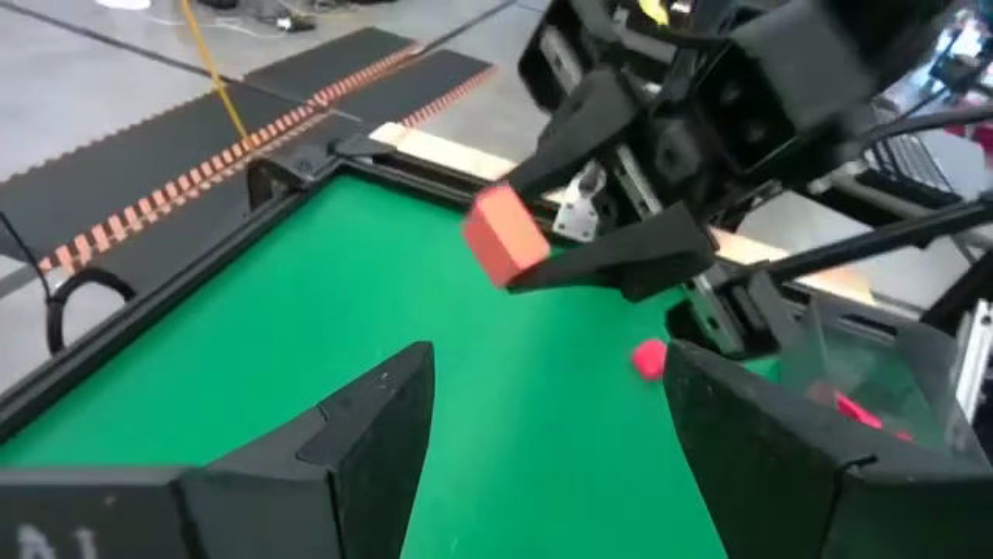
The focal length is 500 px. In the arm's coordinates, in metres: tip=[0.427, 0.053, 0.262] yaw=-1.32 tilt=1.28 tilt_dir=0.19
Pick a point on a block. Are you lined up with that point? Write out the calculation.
Block: at (508, 243)
Spot straight below the gripper: below the picture
Gap right in the picture ≈ -0.004 m
Gap up in the picture ≈ 0.082 m
Picture right, in the arm's axes = (cos(yaw), sin(yaw)) = (cos(-1.32), sin(-1.32)) = (0.248, -0.969)
Picture up, in the arm's axes = (-sin(yaw), cos(yaw)) = (0.969, 0.248)
Move = gap right × picture right + gap up × picture up = -0.004 × (0.248, -0.969) + 0.082 × (0.969, 0.248) = (0.078, 0.024) m
Target = tip + move = (0.427, 0.053) + (0.078, 0.024) = (0.505, 0.077) m
Length of the move = √(0.078² + 0.024²) = 0.082 m
Lined up (within 0.02 m)? 0.082 ≥ 0.02, so no
